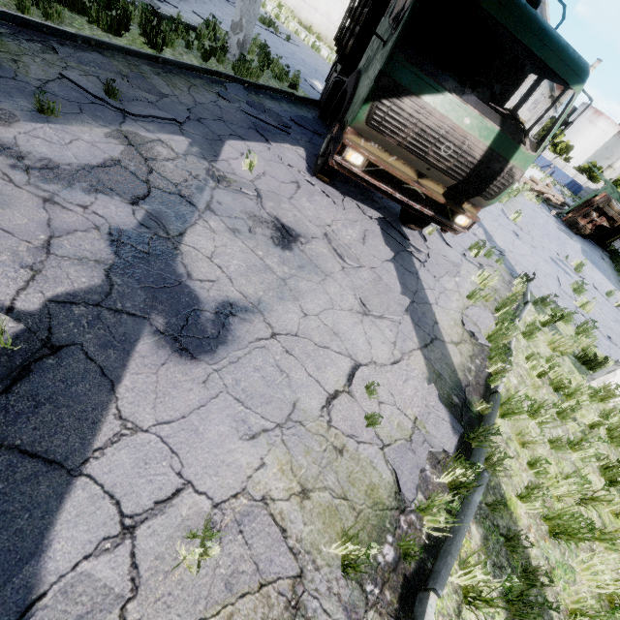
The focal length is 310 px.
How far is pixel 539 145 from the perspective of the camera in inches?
196

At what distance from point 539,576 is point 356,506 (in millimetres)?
2142

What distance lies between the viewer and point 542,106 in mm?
42594

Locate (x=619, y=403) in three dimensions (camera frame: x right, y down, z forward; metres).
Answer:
(6.81, 2.06, 6.82)

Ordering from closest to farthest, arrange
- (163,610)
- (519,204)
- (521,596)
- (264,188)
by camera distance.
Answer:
(163,610) → (521,596) → (264,188) → (519,204)

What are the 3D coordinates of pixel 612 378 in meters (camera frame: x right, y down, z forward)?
(6.17, 1.39, 6.32)

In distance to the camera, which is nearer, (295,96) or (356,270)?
(356,270)

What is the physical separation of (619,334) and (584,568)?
35.5 ft

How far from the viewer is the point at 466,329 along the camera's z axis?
5.60 metres

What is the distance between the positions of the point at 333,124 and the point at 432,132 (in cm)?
260

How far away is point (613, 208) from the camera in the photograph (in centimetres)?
2119

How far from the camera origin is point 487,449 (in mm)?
3873

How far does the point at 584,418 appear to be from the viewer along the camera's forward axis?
18.0ft

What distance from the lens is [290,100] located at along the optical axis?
31.3ft

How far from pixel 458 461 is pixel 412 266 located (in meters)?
3.88

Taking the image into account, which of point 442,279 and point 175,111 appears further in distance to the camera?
point 442,279

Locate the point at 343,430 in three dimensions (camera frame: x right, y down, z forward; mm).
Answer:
(328, 1184, 3043)

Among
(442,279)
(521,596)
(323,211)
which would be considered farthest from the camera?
(442,279)

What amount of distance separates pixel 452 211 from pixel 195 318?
4.74 metres

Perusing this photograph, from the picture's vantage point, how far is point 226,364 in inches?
114

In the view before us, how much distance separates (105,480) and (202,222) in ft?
9.92

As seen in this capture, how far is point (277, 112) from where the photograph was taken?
7.87 meters

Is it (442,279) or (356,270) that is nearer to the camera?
(356,270)
